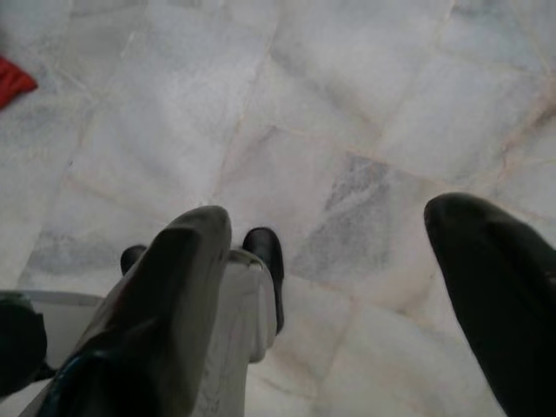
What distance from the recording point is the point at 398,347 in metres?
0.630

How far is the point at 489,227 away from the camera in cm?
7.4

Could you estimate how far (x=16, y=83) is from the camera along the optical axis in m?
0.635

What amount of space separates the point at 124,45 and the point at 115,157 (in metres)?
0.204

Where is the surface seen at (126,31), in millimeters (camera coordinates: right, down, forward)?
(-272, -312, 634)

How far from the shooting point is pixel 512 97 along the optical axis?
0.608 meters

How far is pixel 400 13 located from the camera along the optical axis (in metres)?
0.602

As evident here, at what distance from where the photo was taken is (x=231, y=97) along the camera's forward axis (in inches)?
24.82

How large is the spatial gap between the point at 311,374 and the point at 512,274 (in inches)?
25.54

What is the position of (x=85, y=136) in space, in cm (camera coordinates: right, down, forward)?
(-35.5, -12.5, 65.1)

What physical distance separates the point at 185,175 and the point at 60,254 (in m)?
0.281

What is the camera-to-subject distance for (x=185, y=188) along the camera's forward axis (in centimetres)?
64.4

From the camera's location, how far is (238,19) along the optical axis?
0.620 metres

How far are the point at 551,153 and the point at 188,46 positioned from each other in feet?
2.184

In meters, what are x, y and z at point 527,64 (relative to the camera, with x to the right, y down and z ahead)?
(0.429, -0.239, 0.599)

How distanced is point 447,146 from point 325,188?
22.6 cm

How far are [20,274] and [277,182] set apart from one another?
0.516m

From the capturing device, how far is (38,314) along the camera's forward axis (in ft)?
1.048
